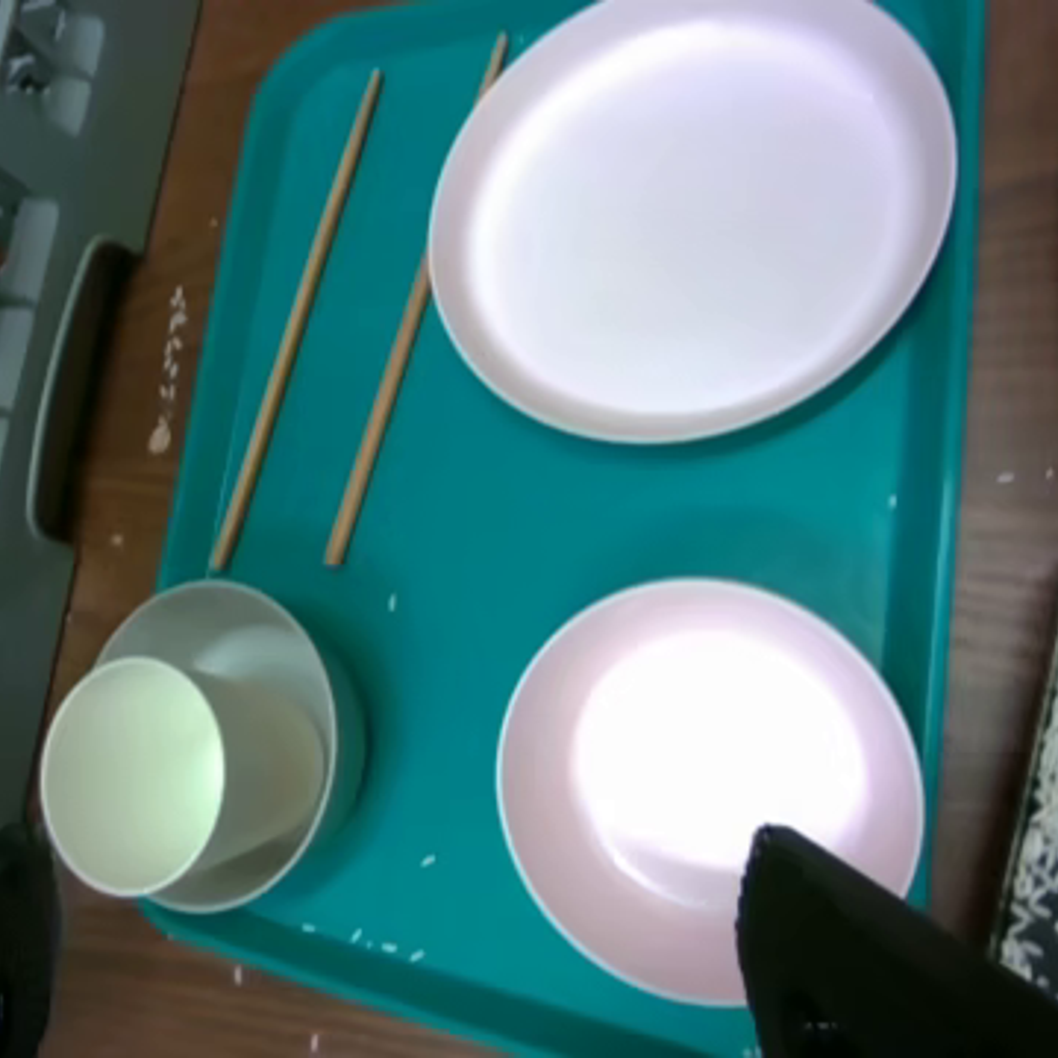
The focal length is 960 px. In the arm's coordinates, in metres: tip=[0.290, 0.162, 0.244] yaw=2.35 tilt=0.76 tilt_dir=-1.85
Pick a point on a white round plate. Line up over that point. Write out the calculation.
White round plate: at (706, 724)
Going straight down, the gripper lands at: (708, 781)
Gap right in the picture ~ 0.001 m
Gap up in the picture ~ 0.018 m
Picture right, in the arm's axes = (cos(yaw), sin(yaw)) = (cos(2.35), sin(2.35)) = (-0.703, 0.711)
Picture up, in the arm's axes = (-sin(yaw), cos(yaw)) = (-0.711, -0.703)
Move = gap right * picture right + gap up * picture up = 0.001 * (-0.703, 0.711) + 0.018 * (-0.711, -0.703) = (-0.014, -0.012) m
Goal = tip + move = (0.290, 0.162) + (-0.014, -0.012) = (0.276, 0.150) m
Length of the move = sqrt((-0.014)**2 + (-0.012)**2) = 0.018 m
Already lined up (within 0.02 m)? 0.018 < 0.02, so yes
